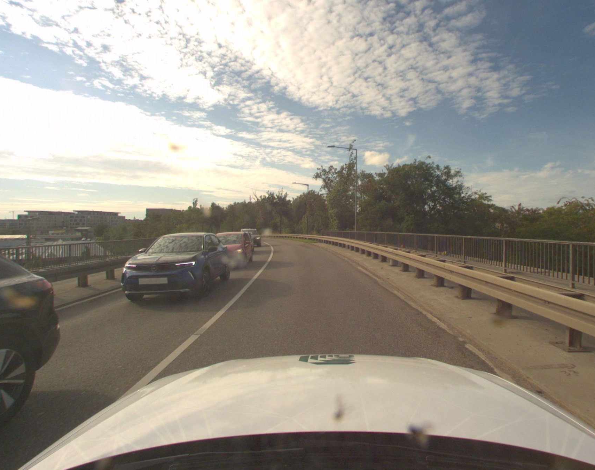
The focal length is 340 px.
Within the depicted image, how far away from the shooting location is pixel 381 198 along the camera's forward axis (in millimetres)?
36147

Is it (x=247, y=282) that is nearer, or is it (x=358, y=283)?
(x=358, y=283)

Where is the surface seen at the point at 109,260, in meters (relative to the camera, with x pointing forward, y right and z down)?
(10.49, -5.54, 0.73)

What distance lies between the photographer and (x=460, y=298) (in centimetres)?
608

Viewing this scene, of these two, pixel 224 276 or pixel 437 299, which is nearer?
pixel 437 299

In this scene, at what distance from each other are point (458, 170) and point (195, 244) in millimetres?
28569

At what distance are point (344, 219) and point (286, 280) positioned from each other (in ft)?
112

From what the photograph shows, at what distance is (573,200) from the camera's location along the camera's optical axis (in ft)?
119

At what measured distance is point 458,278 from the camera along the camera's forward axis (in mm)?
5766

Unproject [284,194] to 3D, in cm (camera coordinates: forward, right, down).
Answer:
(5876, -207, -693)

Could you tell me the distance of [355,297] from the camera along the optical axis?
7171 millimetres

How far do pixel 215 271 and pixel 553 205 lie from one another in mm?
37204

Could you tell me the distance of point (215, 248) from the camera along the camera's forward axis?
29.5 feet

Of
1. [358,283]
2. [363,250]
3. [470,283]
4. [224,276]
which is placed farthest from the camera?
[363,250]

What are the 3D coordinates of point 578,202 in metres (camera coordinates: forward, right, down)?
(32.00, 28.34, -3.25)

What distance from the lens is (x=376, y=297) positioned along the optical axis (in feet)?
23.0

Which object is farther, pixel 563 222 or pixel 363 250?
pixel 563 222

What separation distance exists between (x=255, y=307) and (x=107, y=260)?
6362 millimetres

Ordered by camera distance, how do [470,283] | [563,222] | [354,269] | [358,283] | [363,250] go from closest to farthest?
[470,283]
[358,283]
[354,269]
[363,250]
[563,222]

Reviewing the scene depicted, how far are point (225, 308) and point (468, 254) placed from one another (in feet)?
29.2

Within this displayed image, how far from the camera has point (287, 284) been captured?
912 centimetres

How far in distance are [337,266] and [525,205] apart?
3398 centimetres

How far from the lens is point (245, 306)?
688cm
